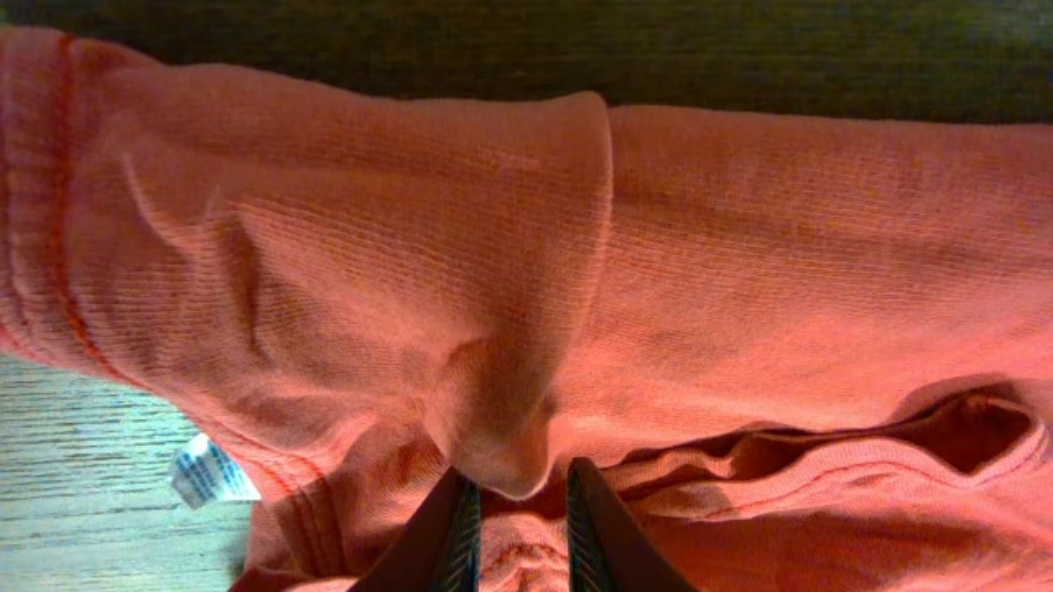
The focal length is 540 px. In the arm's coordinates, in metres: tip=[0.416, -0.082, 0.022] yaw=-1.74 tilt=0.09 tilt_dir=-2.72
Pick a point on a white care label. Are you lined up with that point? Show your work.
White care label: pixel (206, 476)
Where the gripper would land: (522, 485)
Offset right in the picture ~ -0.066 m
Offset up in the picture ~ -0.011 m
Picture right, in the arm's axes = (cos(yaw), sin(yaw)) = (cos(-1.74), sin(-1.74)) = (-0.168, -0.986)
Picture up, in the arm's axes = (-sin(yaw), cos(yaw)) = (0.986, -0.168)
Move = offset right * picture right + offset up * picture up = -0.066 * (-0.168, -0.986) + (-0.011) * (0.986, -0.168) = (0.000, 0.067) m
Target = tip + move = (0.416, -0.082) + (0.000, 0.067) = (0.416, -0.015) m
Length of the move = sqrt(0.000**2 + 0.067**2) = 0.067 m
Lined up (within 0.02 m)? 0.067 >= 0.02, so no
